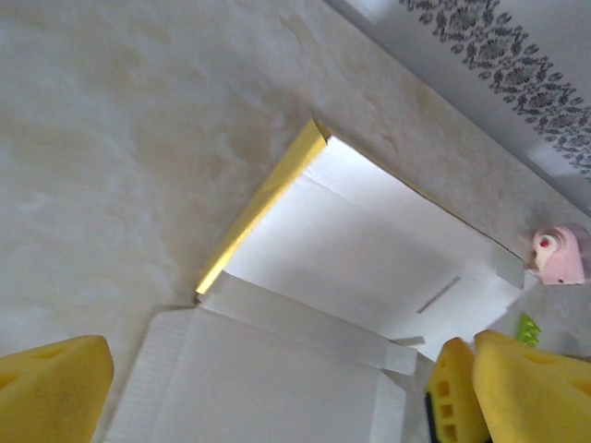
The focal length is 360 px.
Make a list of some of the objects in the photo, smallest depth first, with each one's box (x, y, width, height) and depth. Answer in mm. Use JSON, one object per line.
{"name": "yellow toy", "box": [426, 338, 64, 105], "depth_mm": 206}
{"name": "open white cardboard box", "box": [107, 122, 417, 321], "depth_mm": 277}
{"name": "pink toy", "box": [529, 224, 62, 61], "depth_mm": 506}

